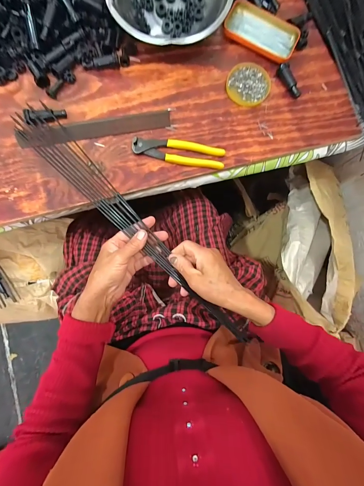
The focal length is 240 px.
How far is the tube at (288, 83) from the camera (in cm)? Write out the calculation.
Edge pixels: (280, 64), (295, 98)
Real size parallel to the image plane ≈ 7.3 cm
Size in pixels = √((295 − 280)² + (98 − 64)²) = 37 px
Distance = focal length × real size ÷ size in pixels = 240 × 7.3 ÷ 37 = 47.4 cm
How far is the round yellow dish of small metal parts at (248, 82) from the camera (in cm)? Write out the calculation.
Edge pixels: (225, 84), (271, 84)
Real size parallel to the image plane ≈ 8.7 cm
Size in pixels = 271 − 225 = 46 px
Distance = focal length × real size ÷ size in pixels = 240 × 8.7 ÷ 46 = 45.4 cm
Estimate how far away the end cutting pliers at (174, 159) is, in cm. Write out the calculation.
Edge pixels: (131, 144), (222, 157)
Real size parallel to the image plane ≈ 16.6 cm
Size in pixels = √((222 − 131)² + (157 − 144)²) = 92 px
Distance = focal length × real size ÷ size in pixels = 240 × 16.6 ÷ 92 = 43.3 cm
